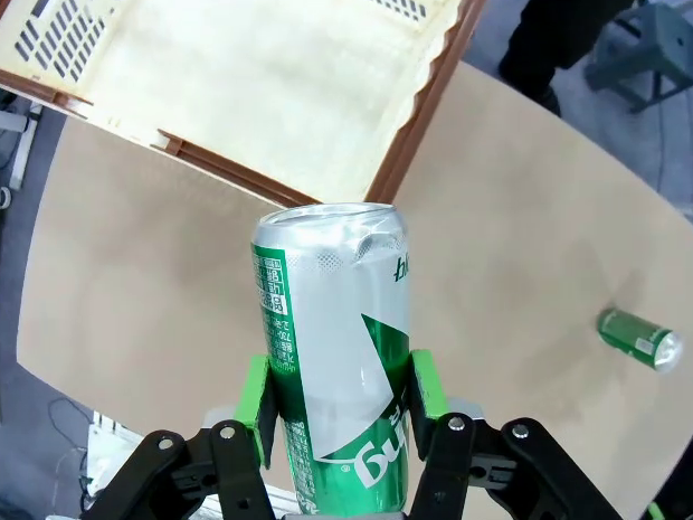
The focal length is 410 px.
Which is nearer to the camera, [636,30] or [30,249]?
[30,249]

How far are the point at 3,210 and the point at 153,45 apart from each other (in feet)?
4.445

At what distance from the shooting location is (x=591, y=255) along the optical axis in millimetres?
473

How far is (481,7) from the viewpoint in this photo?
231 millimetres

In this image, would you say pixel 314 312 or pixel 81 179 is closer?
pixel 314 312

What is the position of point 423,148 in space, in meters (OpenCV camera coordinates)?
(0.086, -0.126, 0.442)

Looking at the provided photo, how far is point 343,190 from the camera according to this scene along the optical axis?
17.39 inches

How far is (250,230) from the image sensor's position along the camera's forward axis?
44.3 centimetres

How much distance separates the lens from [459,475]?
80 millimetres

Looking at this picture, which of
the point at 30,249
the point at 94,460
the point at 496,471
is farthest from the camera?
the point at 94,460

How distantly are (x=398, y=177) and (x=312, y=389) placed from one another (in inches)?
6.23

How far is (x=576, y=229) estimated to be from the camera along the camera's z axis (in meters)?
0.467

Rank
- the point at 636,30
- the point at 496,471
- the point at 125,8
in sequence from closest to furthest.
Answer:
1. the point at 496,471
2. the point at 125,8
3. the point at 636,30

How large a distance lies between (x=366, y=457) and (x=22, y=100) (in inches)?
68.08

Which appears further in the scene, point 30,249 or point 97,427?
point 97,427

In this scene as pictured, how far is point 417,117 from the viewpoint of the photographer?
239 mm

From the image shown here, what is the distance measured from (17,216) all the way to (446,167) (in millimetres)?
1565

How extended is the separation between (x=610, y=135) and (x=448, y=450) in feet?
5.341

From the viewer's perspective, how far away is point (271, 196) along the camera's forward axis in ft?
0.790

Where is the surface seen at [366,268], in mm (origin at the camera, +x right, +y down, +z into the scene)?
(6, 3, 115)

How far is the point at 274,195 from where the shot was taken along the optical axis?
9.48 inches

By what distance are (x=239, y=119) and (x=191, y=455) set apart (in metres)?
0.397

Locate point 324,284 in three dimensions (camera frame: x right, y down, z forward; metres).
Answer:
(-0.006, 0.007, 0.114)
